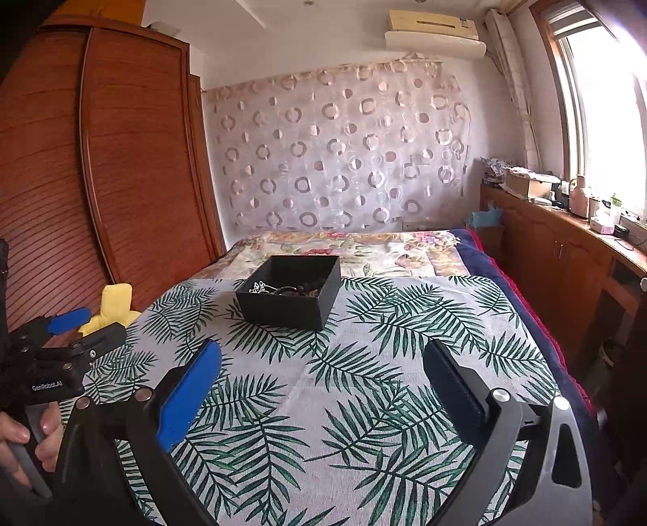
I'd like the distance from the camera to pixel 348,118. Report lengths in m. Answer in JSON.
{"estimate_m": 1.773}
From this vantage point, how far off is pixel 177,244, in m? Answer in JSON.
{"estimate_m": 1.123}
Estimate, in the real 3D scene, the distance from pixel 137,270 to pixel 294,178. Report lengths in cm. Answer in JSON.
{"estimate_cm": 157.9}
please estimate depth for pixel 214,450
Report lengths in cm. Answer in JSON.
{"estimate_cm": 18.1}
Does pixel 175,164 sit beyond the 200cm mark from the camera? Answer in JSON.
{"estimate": false}
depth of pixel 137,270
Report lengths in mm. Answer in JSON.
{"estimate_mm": 854}
